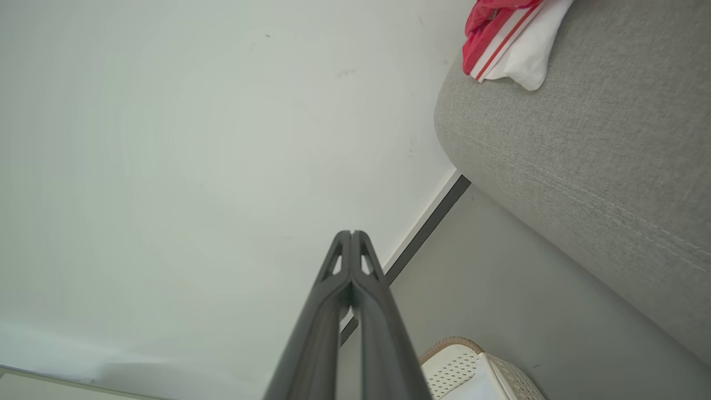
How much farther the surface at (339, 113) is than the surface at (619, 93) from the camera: 45 centimetres.
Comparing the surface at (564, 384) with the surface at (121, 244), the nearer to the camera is the surface at (564, 384).
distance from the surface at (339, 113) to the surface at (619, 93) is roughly 52 centimetres
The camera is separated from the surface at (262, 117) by 58 centimetres.
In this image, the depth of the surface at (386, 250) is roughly 80 centimetres.
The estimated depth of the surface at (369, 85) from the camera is 58 centimetres.
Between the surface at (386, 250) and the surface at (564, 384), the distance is 50 centimetres.
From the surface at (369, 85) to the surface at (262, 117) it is 24 centimetres.
